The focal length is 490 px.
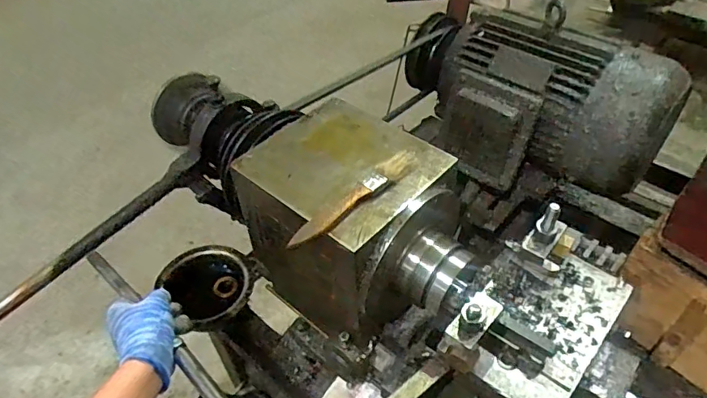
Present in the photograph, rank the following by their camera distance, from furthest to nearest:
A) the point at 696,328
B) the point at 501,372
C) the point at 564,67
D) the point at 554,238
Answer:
1. the point at 564,67
2. the point at 696,328
3. the point at 554,238
4. the point at 501,372

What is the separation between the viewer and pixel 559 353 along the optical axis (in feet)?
1.463

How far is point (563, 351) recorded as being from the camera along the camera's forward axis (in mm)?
448

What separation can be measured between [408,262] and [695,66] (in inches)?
52.05

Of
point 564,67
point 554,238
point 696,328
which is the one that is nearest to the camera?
point 554,238

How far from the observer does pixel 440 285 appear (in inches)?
17.77

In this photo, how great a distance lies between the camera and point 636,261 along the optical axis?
1.949 ft

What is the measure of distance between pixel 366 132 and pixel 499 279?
0.204m

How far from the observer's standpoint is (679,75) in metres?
0.610

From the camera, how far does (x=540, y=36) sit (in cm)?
67.7

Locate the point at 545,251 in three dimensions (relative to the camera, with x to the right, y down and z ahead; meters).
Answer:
(0.189, 0.052, 0.487)

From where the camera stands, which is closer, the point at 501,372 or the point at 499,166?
the point at 501,372

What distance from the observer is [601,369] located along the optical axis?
49.3cm

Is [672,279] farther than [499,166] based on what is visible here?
No

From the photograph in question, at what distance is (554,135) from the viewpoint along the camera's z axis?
656 mm

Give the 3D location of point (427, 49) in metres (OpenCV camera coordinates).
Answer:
(0.119, -0.240, 0.792)

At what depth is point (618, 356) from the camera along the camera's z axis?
49.9 cm

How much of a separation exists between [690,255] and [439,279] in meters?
0.300

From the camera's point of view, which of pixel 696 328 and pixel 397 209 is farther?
pixel 696 328

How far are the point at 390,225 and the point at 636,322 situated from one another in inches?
15.94

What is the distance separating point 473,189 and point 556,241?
23.2 cm

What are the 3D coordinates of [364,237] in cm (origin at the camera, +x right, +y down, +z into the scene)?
(0.9, 3.3, 42.3)

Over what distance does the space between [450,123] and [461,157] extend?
0.050m
